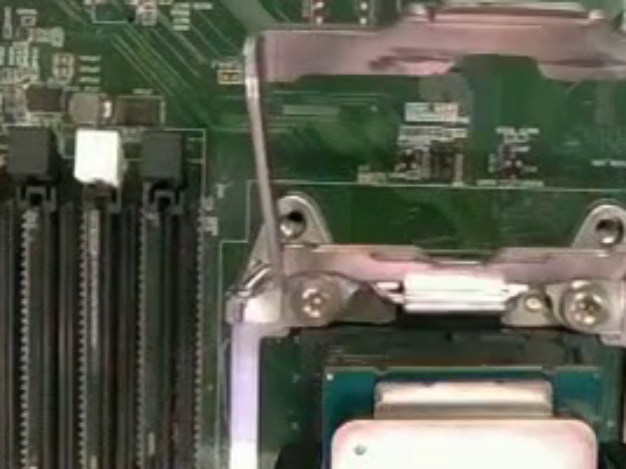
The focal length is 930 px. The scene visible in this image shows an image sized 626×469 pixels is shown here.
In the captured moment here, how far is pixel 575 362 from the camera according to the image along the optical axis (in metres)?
0.16

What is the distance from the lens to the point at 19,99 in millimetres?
166

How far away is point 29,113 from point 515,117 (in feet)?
0.28

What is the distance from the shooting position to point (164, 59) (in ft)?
0.54

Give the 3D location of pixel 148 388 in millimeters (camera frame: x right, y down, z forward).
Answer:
(-29, 27, 172)

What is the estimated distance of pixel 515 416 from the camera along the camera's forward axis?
5.89 inches

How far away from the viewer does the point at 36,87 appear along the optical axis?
164mm

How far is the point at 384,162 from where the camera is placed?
0.539 ft

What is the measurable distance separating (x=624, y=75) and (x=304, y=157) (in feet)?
0.19

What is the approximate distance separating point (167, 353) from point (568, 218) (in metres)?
0.07

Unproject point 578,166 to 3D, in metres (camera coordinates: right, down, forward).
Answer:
(0.048, -0.012, 0.163)

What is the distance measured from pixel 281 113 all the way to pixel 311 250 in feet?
0.08

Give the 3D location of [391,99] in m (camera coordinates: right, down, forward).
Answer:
(0.014, -0.024, 0.162)

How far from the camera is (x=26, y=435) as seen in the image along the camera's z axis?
17.4cm

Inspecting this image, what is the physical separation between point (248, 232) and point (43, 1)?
0.05m

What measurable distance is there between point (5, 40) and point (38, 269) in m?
0.04

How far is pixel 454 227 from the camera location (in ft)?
0.54

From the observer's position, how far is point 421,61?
0.528ft
